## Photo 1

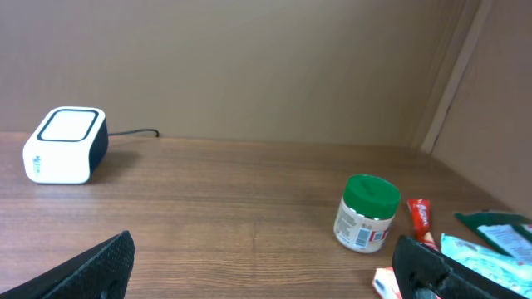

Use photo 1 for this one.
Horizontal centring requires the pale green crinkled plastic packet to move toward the left.
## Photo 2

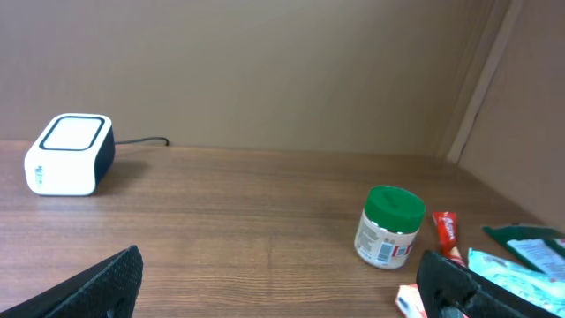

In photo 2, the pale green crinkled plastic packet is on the right.
